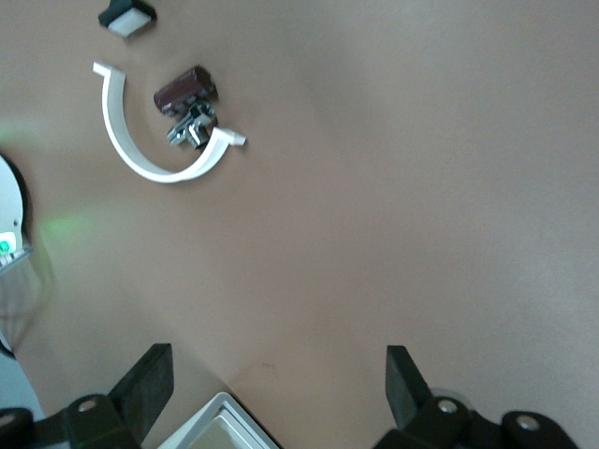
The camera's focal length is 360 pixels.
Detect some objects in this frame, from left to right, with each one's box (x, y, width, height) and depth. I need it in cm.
1. white curved plastic handle: [93, 63, 153, 120]; 41.0 cm
2. white plastic tray: [158, 392, 122, 57]; 45.5 cm

